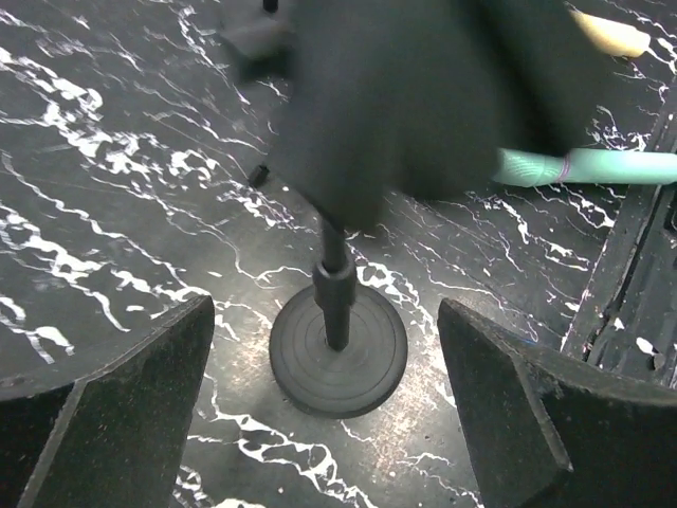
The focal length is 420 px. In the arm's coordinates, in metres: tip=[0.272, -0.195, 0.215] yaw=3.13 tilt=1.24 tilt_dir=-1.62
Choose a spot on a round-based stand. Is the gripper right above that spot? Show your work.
Round-based stand: pixel (330, 383)
Spot straight below the gripper: (299, 365)
Error right in the picture ≈ 0.025 m
Error up in the picture ≈ -0.013 m
Picture right, in the arm's axes = (cos(yaw), sin(yaw)) = (cos(3.13), sin(3.13)) = (-1.000, 0.012)
Picture up, in the arm's axes = (-sin(yaw), cos(yaw)) = (-0.012, -1.000)
Move = error right · picture right + error up · picture up = 0.025 · (-1.000, 0.012) + (-0.013) · (-0.012, -1.000) = (-0.025, 0.013) m
Goal = tip + move = (0.272, -0.195) + (-0.025, 0.013) = (0.247, -0.182) m
Distance to move = √((-0.025)² + 0.013²) = 0.028 m
Lined up (within 0.02 m)? 0.028 ≥ 0.02, so no
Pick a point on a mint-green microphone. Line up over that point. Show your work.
Mint-green microphone: pixel (584, 166)
Spot straight below the gripper: (299, 365)
Error right in the picture ≈ 0.272 m
Error up in the picture ≈ 0.191 m
Picture right, in the arm's axes = (cos(yaw), sin(yaw)) = (cos(3.13), sin(3.13)) = (-1.000, 0.012)
Picture up, in the arm's axes = (-sin(yaw), cos(yaw)) = (-0.012, -1.000)
Move = error right · picture right + error up · picture up = 0.272 · (-1.000, 0.012) + 0.191 · (-0.012, -1.000) = (-0.274, -0.188) m
Goal = tip + move = (0.272, -0.195) + (-0.274, -0.188) = (-0.002, -0.383) m
Distance to move = √((-0.274)² + (-0.188)²) = 0.332 m
Lined up before moving (within 0.02 m)? 0.332 ≥ 0.02, so no
